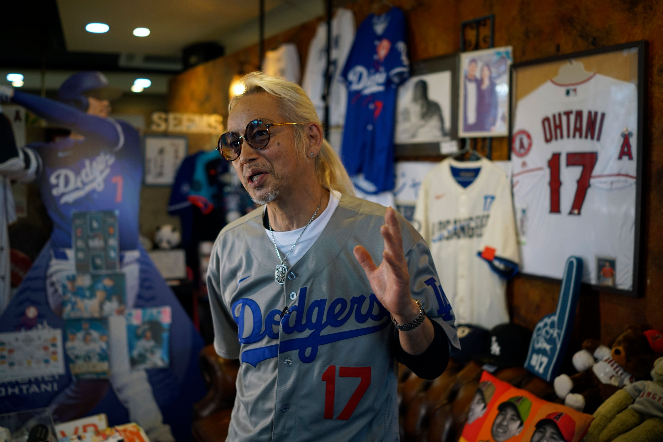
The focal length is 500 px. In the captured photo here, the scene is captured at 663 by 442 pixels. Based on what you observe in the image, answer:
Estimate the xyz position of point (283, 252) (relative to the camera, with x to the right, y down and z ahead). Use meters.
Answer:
(-0.13, 0.09, 1.42)

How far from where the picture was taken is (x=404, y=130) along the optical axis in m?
3.15

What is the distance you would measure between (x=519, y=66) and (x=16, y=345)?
3377mm

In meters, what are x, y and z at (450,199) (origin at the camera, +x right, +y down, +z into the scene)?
(0.67, -0.12, 2.84)

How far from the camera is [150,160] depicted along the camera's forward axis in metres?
3.54

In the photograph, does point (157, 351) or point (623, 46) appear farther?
point (157, 351)

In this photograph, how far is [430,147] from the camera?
9.86 feet

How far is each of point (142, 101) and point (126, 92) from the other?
119mm

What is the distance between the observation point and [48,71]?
10.8 ft

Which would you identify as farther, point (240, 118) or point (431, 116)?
point (431, 116)

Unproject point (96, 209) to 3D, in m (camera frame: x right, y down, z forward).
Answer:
(-1.56, -0.08, 3.34)

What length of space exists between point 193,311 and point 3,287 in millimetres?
1186

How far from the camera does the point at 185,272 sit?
3648 mm

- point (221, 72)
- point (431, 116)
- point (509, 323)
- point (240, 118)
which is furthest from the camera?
point (221, 72)

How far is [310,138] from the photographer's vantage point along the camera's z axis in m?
1.45

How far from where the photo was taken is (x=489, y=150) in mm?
2723

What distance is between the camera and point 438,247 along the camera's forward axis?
2.88 metres

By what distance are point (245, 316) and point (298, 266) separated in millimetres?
217

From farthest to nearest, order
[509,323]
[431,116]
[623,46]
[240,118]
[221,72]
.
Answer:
[221,72]
[431,116]
[509,323]
[623,46]
[240,118]

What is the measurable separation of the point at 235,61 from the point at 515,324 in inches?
116

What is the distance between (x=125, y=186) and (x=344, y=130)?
1543mm

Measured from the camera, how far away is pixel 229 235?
155 centimetres

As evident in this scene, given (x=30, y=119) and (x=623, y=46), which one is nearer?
(x=623, y=46)
